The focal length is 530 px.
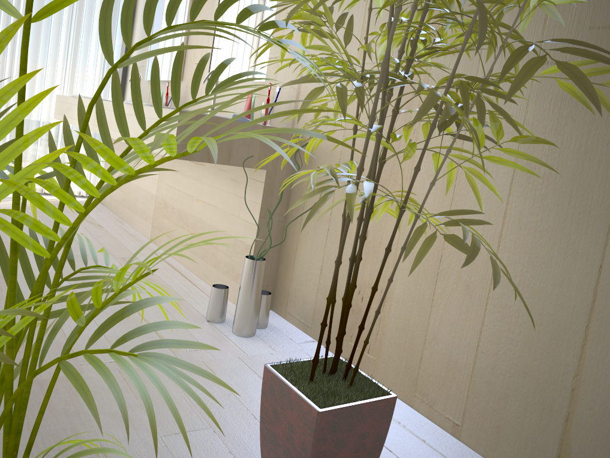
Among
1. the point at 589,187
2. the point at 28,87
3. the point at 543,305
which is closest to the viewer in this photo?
the point at 589,187

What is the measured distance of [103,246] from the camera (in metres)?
2.89

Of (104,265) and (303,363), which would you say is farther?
(104,265)

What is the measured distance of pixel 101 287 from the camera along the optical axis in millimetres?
632

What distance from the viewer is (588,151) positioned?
123 cm

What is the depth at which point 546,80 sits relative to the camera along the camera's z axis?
1.32 metres

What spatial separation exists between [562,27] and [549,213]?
461 mm

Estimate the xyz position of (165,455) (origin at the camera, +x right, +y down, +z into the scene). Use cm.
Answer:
(-31, 50, 122)

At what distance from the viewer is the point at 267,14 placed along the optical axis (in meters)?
2.46

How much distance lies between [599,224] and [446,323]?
52cm

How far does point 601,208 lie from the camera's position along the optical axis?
1.21 meters

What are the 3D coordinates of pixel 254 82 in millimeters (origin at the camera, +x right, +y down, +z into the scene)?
(-246, -706, 2527)

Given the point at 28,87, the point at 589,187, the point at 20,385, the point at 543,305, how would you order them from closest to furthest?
the point at 20,385
the point at 589,187
the point at 543,305
the point at 28,87

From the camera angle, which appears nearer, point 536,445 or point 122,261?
point 536,445

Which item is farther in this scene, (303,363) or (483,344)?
(483,344)

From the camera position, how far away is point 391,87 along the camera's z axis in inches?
38.5

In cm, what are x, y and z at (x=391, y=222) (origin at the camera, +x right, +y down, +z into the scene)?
(28, -2, 175)

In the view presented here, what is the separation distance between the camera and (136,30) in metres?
4.08

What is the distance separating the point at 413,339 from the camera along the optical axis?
1653mm

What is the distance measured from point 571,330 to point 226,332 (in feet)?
3.87

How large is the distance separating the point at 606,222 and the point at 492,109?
429 mm

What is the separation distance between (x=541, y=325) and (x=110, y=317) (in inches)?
41.1

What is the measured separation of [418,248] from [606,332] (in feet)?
1.90
